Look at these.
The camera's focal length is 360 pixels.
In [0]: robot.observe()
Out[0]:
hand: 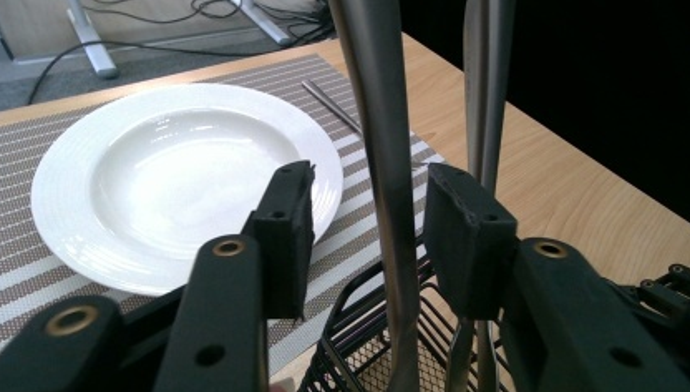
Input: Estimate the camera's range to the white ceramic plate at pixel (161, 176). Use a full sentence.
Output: The depth at the white ceramic plate at pixel (161, 176) is 290 millimeters.
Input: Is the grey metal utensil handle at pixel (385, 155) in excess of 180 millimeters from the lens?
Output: nope
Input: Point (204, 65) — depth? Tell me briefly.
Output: Point (204, 65) lies at roughly 1556 millimeters from the camera.
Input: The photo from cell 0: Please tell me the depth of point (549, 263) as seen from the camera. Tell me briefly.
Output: The distance between the lens and point (549, 263) is 70 millimeters.
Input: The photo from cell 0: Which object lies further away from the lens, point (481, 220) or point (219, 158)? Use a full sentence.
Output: Comparing point (219, 158) and point (481, 220), the more distant object is point (219, 158).
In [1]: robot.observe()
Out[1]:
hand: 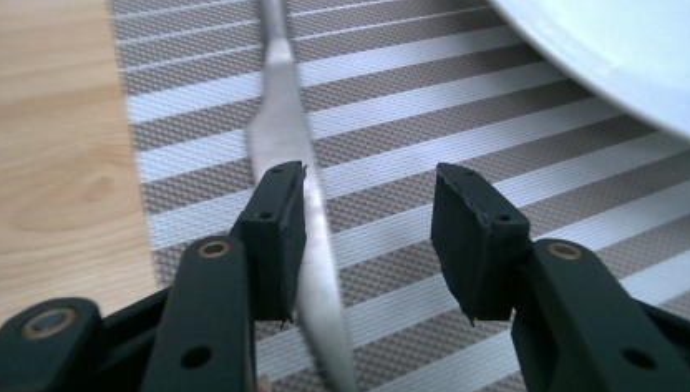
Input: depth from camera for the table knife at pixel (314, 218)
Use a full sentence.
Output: The table knife at pixel (314, 218) is at a depth of 115 millimeters.
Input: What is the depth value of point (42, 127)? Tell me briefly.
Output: The camera's distance to point (42, 127) comes out to 118 millimeters.
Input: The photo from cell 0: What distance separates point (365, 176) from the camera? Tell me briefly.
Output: The z-distance from the camera to point (365, 176) is 340 millimeters.
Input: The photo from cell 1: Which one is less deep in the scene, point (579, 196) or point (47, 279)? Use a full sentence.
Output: Looking at point (579, 196) and point (47, 279), what sits nearer the lens is point (47, 279).
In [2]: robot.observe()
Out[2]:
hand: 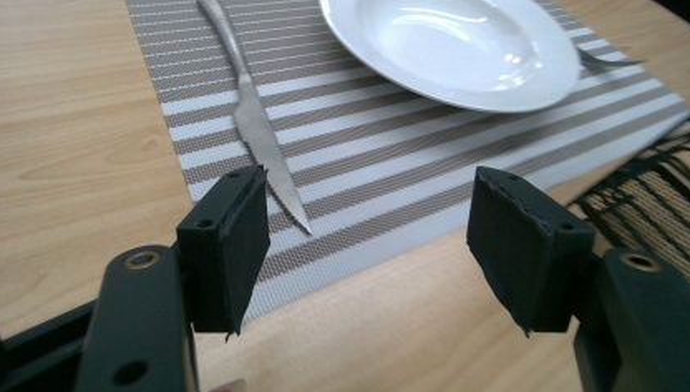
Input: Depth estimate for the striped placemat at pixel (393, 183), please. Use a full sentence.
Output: The depth at the striped placemat at pixel (393, 183) is 226 millimeters.
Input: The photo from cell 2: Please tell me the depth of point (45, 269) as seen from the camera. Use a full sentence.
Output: From where the picture was taken, point (45, 269) is about 164 millimeters away.
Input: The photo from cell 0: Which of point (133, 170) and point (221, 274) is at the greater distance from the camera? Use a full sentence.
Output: Measured from the camera, the farther of point (133, 170) and point (221, 274) is point (133, 170).
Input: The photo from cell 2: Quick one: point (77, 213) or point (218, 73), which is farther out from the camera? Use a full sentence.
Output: In terms of distance to the camera, between point (218, 73) and point (77, 213) the larger belongs to point (218, 73).
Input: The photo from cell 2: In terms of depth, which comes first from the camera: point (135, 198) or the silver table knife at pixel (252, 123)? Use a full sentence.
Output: Of point (135, 198) and the silver table knife at pixel (252, 123), nearest the camera position is point (135, 198).
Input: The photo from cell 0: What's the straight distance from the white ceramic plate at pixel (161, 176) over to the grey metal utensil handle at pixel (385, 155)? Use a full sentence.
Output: The actual distance between the white ceramic plate at pixel (161, 176) and the grey metal utensil handle at pixel (385, 155) is close to 267 millimeters.
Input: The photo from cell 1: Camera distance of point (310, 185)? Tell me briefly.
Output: The camera's distance to point (310, 185) comes out to 120 millimeters.
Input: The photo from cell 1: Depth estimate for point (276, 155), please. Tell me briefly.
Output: In camera coordinates, point (276, 155) has a depth of 123 millimeters.
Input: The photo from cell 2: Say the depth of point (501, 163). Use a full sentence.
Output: Judging by eye, point (501, 163) is 252 millimeters from the camera.
